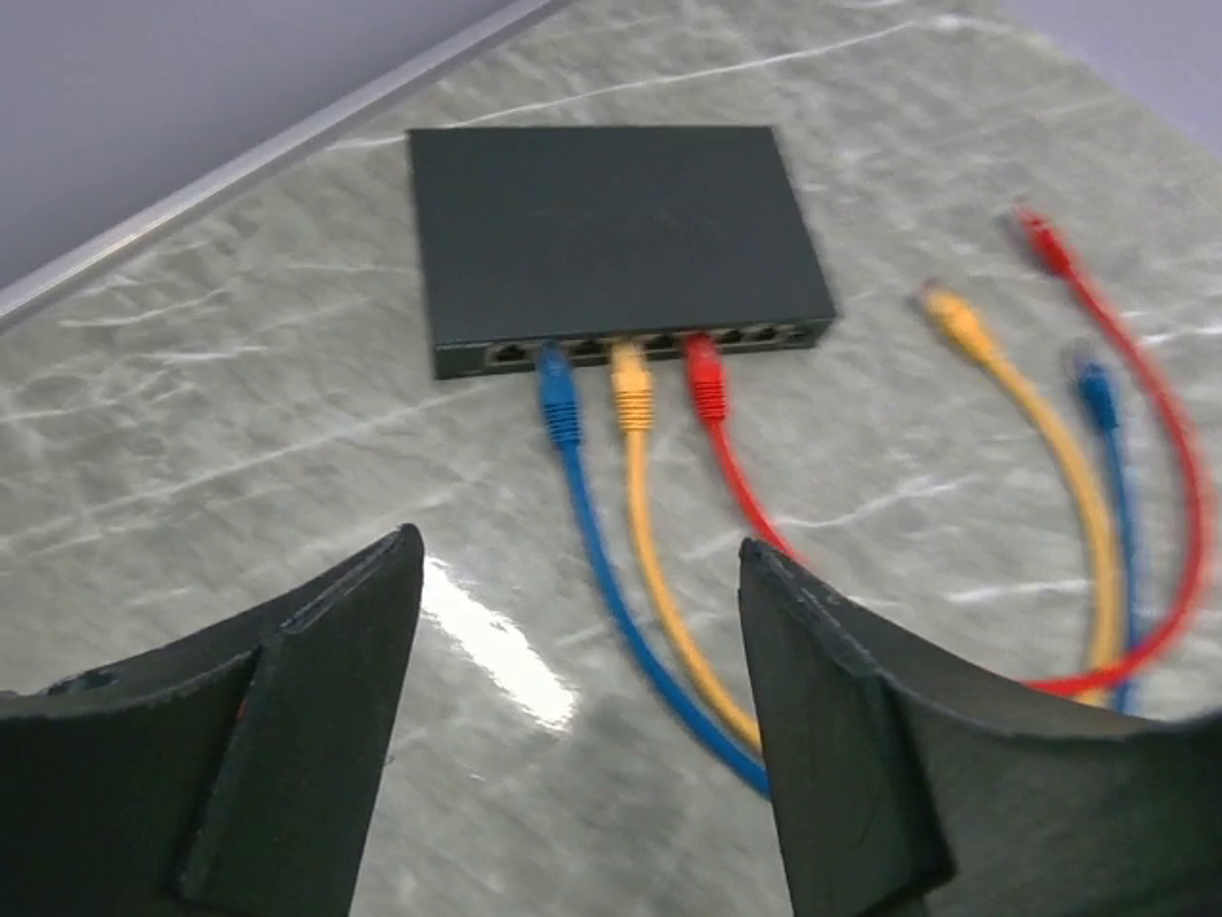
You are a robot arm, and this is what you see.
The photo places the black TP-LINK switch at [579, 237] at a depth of 28.6 cm.
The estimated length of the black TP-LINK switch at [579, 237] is 15.5 cm.
